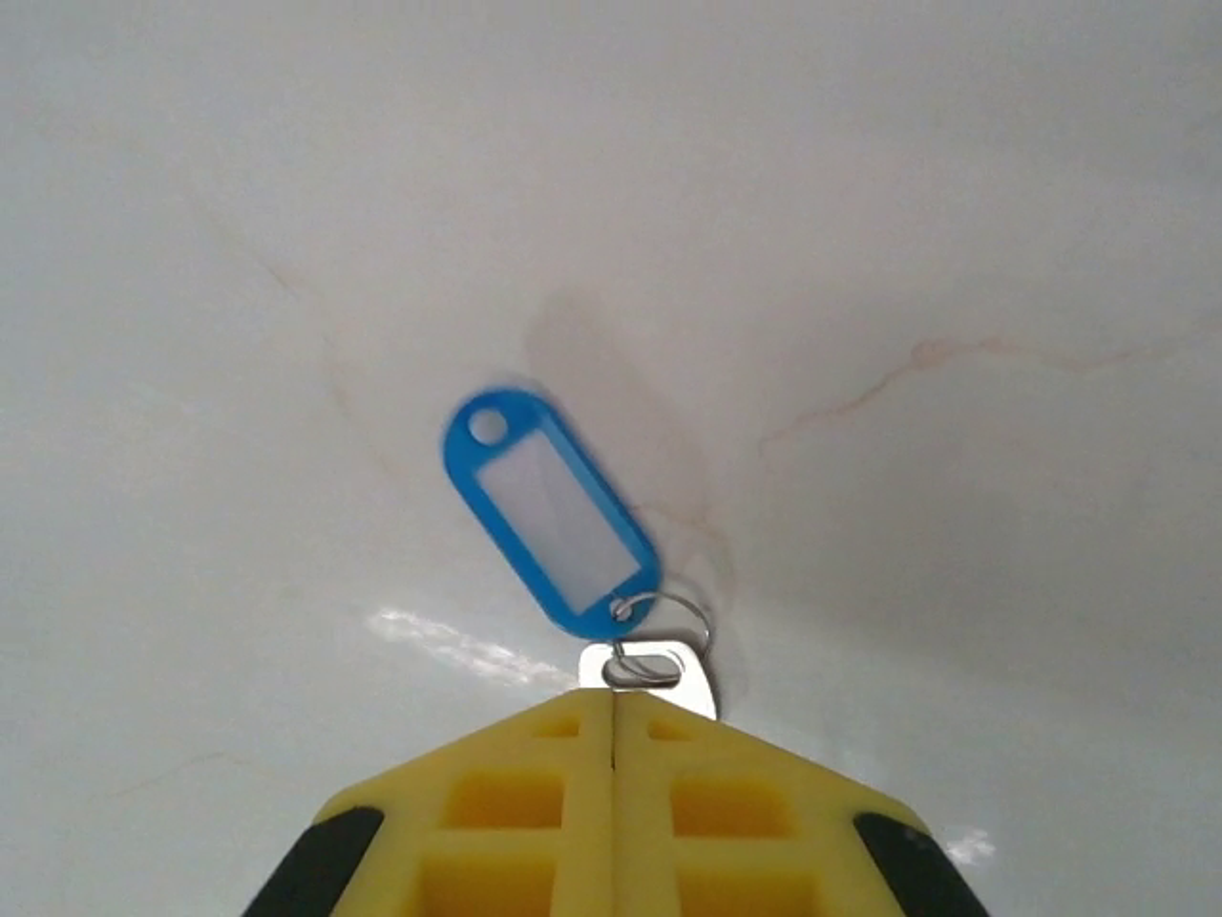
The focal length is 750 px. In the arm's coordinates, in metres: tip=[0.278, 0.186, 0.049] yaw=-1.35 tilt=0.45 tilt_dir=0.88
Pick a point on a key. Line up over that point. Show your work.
Key: pixel (652, 671)
Spot straight below the gripper: (682, 621)
Error right in the image ~ -0.006 m
Error up in the image ~ -0.011 m
Image right, in the arm's axes = (cos(yaw), sin(yaw)) = (cos(-1.35), sin(-1.35)) = (0.219, -0.976)
Image up, in the arm's axes = (-sin(yaw), cos(yaw)) = (0.976, 0.219)
Move = error right * image right + error up * image up = -0.006 * (0.219, -0.976) + (-0.011) * (0.976, 0.219) = (-0.012, 0.003) m
New position = tip + move = (0.278, 0.186) + (-0.012, 0.003) = (0.266, 0.189) m
Length of the move = sqrt((-0.012)**2 + 0.003**2) = 0.012 m
Already lined up (within 0.02 m)? 0.012 < 0.02, so yes
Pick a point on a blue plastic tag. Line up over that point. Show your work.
Blue plastic tag: pixel (552, 507)
Spot straight below the gripper: (682, 621)
Error right in the image ~ -0.024 m
Error up in the image ~ 0.019 m
Image right, in the arm's axes = (cos(yaw), sin(yaw)) = (cos(-1.35), sin(-1.35)) = (0.219, -0.976)
Image up, in the arm's axes = (-sin(yaw), cos(yaw)) = (0.976, 0.219)
Move = error right * image right + error up * image up = -0.024 * (0.219, -0.976) + 0.019 * (0.976, 0.219) = (0.013, 0.028) m
New position = tip + move = (0.278, 0.186) + (0.013, 0.028) = (0.291, 0.214) m
Length of the move = sqrt(0.013**2 + 0.028**2) = 0.031 m
Already lined up (within 0.02 m)? 0.031 >= 0.02, so no
